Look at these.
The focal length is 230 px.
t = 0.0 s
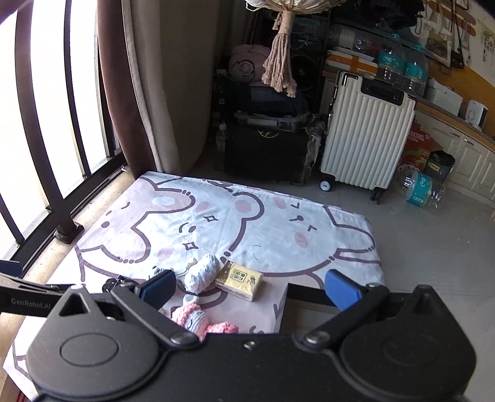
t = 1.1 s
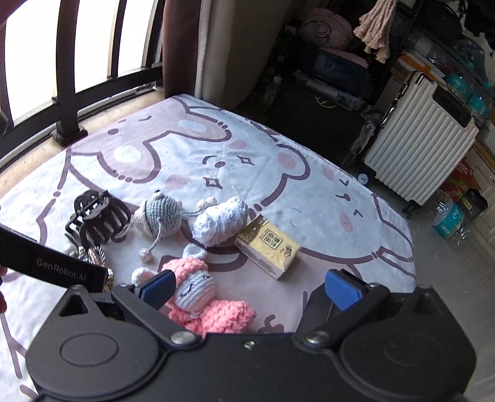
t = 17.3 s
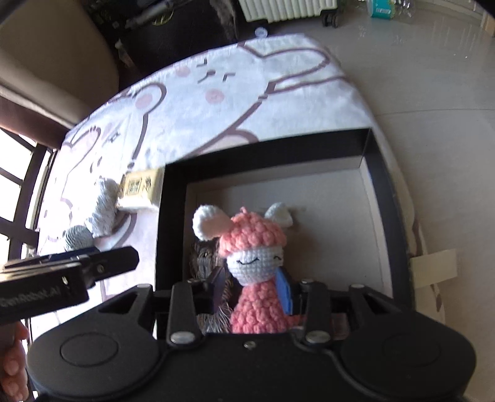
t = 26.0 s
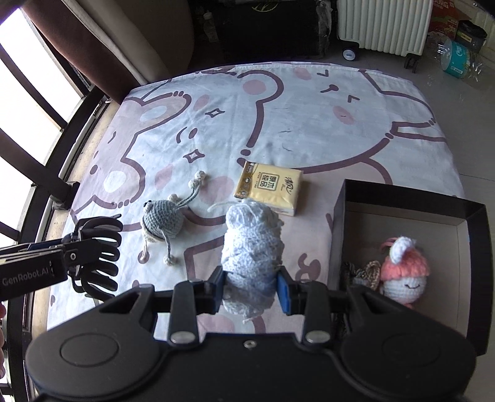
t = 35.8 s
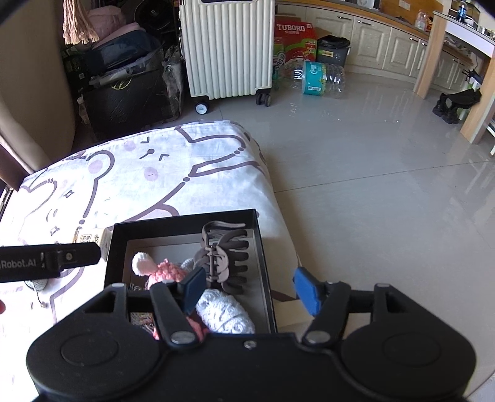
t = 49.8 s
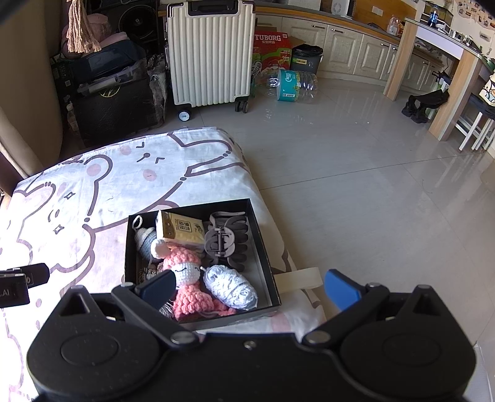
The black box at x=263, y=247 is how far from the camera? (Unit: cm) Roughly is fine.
31
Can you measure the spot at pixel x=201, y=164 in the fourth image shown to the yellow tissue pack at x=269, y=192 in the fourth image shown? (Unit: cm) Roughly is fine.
13
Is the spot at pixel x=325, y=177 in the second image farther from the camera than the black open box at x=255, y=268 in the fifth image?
Yes
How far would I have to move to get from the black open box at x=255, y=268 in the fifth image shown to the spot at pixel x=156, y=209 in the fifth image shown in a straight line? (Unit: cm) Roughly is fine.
21
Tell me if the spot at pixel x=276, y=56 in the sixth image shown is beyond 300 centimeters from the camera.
No
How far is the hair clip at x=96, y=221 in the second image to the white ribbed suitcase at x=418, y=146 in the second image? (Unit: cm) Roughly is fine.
97
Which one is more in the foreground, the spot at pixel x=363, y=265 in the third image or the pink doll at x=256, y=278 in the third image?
pink doll at x=256, y=278 in the third image
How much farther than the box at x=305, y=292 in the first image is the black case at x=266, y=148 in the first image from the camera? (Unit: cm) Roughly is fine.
56
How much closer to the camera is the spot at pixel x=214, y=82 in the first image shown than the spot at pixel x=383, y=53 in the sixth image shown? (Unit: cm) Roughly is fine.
31
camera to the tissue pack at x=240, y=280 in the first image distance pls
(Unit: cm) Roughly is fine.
40
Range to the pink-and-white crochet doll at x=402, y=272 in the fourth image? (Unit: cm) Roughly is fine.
17
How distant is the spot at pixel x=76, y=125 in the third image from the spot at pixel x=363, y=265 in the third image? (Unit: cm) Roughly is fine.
72
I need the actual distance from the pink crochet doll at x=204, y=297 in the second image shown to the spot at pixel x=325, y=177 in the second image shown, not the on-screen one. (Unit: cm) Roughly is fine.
38
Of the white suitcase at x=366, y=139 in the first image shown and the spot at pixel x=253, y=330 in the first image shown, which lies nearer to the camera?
spot at pixel x=253, y=330 in the first image shown
